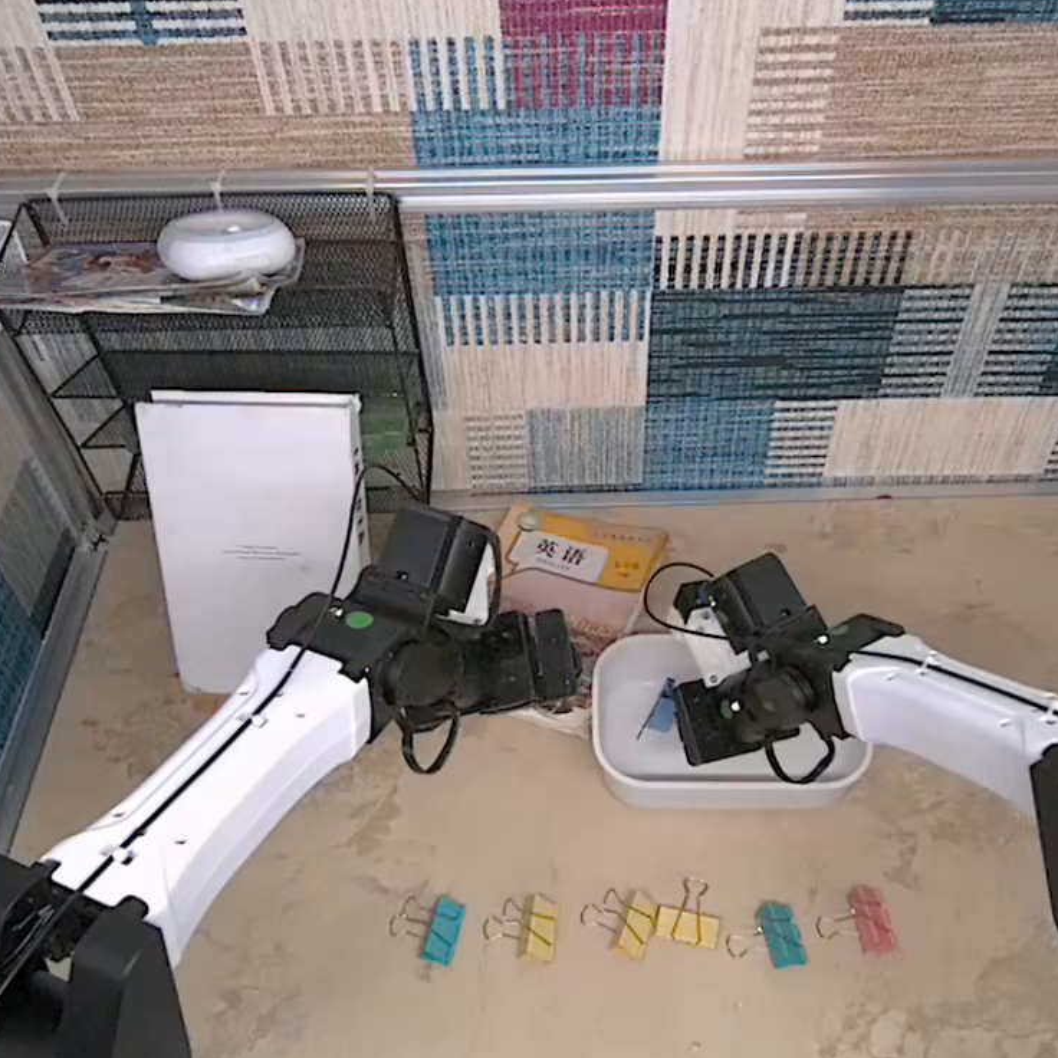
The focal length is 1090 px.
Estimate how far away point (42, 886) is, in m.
0.460
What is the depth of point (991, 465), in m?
1.257
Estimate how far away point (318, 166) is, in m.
0.957
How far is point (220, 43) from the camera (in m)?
0.867
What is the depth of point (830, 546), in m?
1.188
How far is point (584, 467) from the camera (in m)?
1.240
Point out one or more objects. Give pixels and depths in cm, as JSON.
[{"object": "magazine on shelf top", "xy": [131, 276], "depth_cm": 92.0}, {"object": "black wire mesh shelf", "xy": [342, 325], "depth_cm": 110.0}, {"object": "white round device", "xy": [220, 245], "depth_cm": 87.9}]
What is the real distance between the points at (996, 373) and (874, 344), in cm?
14.2
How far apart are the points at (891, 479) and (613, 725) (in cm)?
47.8
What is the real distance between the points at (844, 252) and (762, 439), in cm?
23.7
